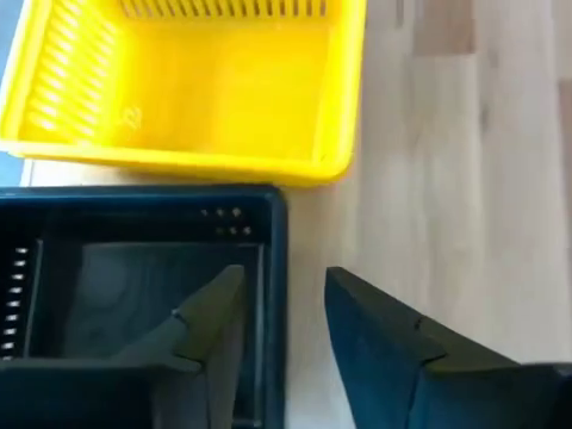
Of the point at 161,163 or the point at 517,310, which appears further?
the point at 517,310

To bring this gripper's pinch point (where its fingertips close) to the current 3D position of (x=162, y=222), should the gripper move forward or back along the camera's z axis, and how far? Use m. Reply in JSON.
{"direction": "forward", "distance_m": 0.083}

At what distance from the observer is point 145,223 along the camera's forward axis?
19.4 centimetres

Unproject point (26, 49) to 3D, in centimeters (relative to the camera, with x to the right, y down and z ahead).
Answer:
(-12.7, -8.1, 17.9)

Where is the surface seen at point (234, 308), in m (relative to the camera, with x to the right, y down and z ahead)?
(-0.011, 0.019, 0.079)

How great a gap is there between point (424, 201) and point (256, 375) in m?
0.14

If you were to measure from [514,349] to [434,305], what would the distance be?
0.150ft

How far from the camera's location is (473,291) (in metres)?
0.23

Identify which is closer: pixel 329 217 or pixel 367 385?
pixel 367 385

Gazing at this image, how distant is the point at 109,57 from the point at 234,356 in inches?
8.99

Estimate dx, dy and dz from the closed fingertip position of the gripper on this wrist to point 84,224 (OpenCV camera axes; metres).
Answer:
(-0.109, -0.015, 0.086)

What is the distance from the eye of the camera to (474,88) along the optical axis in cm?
24.9

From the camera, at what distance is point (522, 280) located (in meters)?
0.22

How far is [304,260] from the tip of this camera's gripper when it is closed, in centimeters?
12.9

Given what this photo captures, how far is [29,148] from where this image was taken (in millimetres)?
166

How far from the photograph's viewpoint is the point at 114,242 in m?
0.22

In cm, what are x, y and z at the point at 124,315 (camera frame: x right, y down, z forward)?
(-9.3, 5.8, 21.5)

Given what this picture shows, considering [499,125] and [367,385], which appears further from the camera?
[499,125]

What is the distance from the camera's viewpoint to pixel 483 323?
0.22 meters

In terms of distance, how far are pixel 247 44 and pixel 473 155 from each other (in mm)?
156

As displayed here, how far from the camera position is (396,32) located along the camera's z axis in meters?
0.26

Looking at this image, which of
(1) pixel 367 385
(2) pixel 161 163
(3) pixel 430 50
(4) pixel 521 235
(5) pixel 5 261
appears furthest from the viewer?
(3) pixel 430 50

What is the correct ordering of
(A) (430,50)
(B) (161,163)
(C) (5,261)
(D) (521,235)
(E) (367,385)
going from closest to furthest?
(E) (367,385) → (B) (161,163) → (C) (5,261) → (D) (521,235) → (A) (430,50)

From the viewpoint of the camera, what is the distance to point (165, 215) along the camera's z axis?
18.4 cm

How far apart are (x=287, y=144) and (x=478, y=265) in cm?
12.9

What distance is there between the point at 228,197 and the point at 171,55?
0.461 ft

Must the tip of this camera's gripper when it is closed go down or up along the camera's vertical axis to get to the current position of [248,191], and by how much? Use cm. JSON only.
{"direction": "up", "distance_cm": 3.0}
